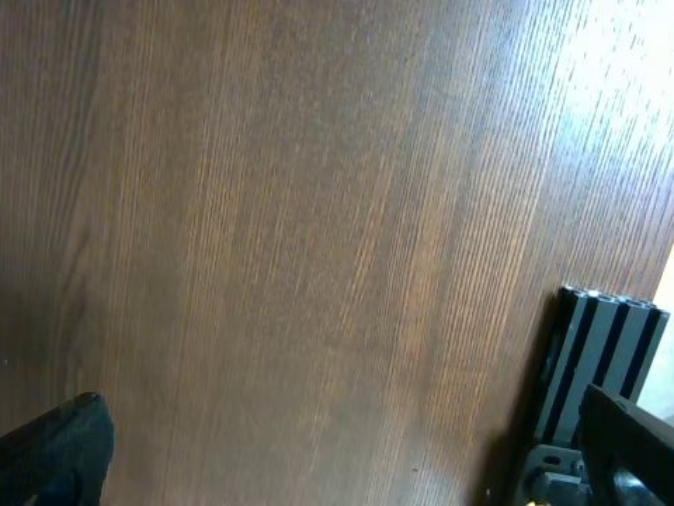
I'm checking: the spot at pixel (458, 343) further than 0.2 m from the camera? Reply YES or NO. YES.
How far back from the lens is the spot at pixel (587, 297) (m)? About 0.291 m.
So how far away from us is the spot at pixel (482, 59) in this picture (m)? About 0.276 m.
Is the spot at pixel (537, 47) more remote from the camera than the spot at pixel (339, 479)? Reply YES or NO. NO.
